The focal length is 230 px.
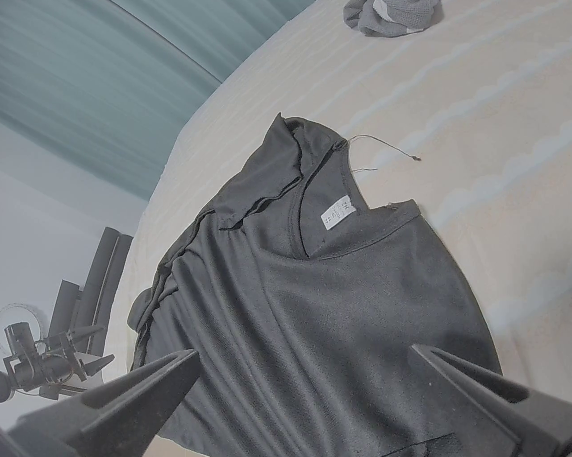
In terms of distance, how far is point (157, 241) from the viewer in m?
0.594

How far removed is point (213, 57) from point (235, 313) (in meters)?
1.600

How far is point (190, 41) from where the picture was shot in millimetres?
1136

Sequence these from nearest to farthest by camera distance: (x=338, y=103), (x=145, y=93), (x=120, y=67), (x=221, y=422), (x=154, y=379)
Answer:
(x=154, y=379) < (x=221, y=422) < (x=338, y=103) < (x=120, y=67) < (x=145, y=93)

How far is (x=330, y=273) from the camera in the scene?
0.187m

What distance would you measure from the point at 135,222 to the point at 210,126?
2051mm

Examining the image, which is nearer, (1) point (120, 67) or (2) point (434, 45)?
(2) point (434, 45)

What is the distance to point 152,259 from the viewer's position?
565 millimetres

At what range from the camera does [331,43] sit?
39.2 cm

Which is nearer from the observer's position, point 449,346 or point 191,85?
point 449,346

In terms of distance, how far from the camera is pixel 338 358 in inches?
5.98

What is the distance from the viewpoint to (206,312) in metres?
0.288

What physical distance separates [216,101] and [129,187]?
1.869m

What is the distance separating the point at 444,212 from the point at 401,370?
0.363 ft

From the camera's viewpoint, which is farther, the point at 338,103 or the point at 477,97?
the point at 338,103

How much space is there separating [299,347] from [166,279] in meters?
0.357

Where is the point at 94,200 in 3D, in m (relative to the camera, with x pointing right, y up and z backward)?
(-1.942, 0.298, -1.961)

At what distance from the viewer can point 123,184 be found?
2.155 m

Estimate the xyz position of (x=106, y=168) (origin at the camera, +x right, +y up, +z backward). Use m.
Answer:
(-1.787, 0.607, -1.941)

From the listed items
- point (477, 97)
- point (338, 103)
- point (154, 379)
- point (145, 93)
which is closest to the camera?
point (154, 379)

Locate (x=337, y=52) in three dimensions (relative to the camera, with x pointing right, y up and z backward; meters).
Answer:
(0.090, 0.318, -0.354)

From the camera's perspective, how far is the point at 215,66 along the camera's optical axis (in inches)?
51.04

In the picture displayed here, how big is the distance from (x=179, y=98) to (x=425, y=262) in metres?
1.873
